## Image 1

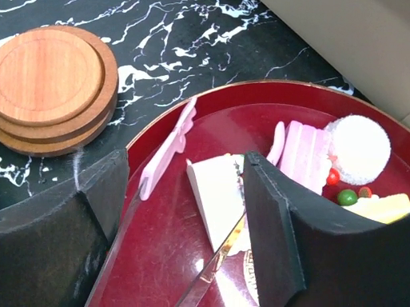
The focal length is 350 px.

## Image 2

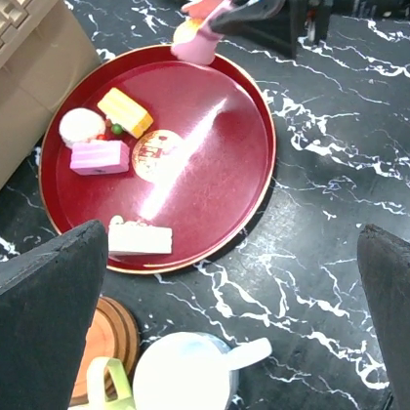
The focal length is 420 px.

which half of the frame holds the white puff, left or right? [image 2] left
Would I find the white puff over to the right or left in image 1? right
